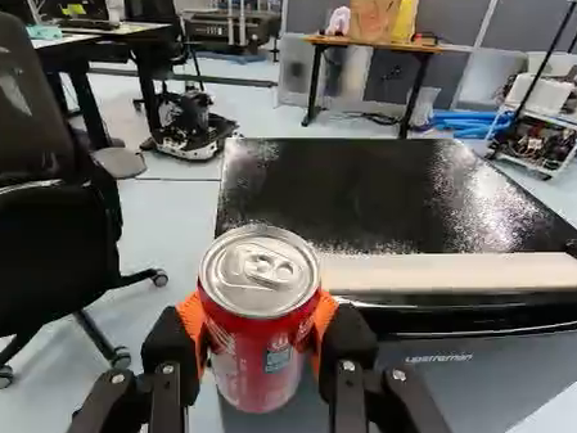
In reality, the silver lid is 2 inches wide.
